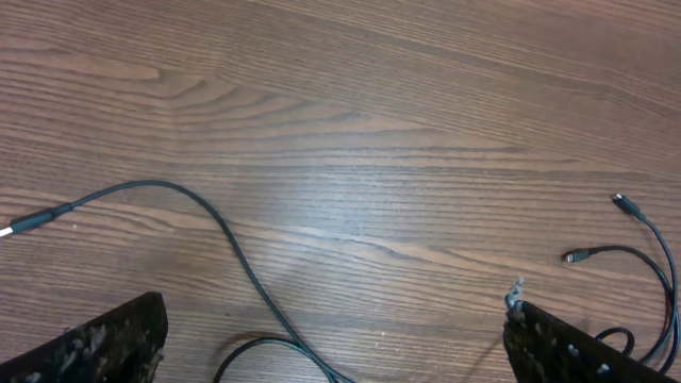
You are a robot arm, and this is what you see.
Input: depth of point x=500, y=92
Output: 38.0 cm
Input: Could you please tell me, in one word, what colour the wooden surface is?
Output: Brown
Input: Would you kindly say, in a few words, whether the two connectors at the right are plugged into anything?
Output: Not plugged in
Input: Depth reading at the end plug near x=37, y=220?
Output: 26.8 cm
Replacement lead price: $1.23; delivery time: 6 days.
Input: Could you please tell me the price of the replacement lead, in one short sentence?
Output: The replacement lead costs $1.23.
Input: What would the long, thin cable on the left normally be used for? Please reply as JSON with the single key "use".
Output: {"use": "connecting electronic devices to carry power or data"}
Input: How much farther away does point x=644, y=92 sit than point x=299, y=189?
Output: 10.8 cm
